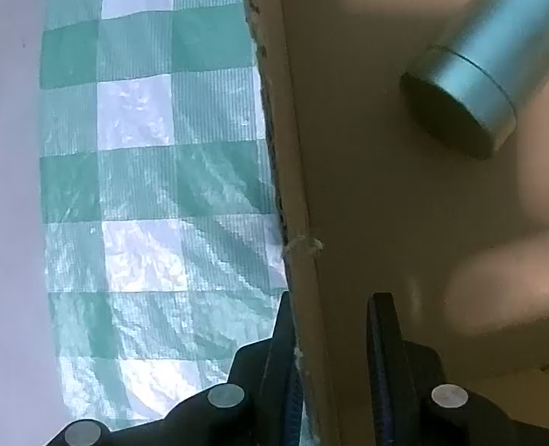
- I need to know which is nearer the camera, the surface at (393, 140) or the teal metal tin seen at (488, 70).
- The teal metal tin seen at (488, 70).
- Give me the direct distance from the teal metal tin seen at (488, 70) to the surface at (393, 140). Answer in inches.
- 2.1 in.
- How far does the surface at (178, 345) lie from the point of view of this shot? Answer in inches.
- 7.5 in.
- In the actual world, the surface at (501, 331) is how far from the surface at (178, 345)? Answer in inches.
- 5.3 in.
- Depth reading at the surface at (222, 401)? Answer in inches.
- 3.2 in.
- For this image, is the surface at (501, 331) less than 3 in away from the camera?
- Nope.
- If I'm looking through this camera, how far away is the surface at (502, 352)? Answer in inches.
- 7.1 in.
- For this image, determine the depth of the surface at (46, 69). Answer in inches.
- 7.5 in.
